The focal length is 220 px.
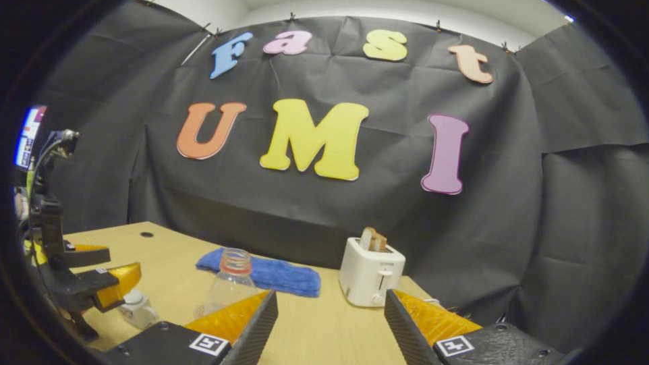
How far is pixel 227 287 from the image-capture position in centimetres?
17.9

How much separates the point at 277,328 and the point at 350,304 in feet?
0.71

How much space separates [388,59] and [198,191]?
1035 millimetres

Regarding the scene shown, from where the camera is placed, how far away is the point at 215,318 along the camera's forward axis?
0.277 ft

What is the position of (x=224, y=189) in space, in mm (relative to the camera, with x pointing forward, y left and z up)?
(805, 401, -24)

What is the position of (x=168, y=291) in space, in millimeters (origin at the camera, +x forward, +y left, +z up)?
(325, 350, -259)

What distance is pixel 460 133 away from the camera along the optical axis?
60.7 centimetres

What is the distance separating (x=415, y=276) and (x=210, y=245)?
2.548 ft

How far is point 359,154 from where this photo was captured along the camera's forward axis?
0.72 metres

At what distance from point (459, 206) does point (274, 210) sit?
0.63 metres

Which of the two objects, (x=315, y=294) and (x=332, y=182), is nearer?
(x=315, y=294)

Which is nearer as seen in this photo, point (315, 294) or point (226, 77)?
point (315, 294)

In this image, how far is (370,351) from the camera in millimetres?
265

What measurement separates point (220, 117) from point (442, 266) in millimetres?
1145

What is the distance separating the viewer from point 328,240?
0.71 meters

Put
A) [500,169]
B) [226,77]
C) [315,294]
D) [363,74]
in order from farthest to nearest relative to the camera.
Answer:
1. [226,77]
2. [363,74]
3. [500,169]
4. [315,294]

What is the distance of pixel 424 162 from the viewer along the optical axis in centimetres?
64.4

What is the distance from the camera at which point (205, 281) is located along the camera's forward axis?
43.3cm

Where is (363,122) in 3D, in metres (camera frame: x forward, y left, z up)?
(0.731, -0.133, 0.241)

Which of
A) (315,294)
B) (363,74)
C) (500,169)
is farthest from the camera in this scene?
(363,74)

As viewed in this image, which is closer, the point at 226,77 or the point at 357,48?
the point at 357,48

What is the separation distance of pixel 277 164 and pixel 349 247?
414 millimetres

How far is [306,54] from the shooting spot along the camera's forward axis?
2.777 ft
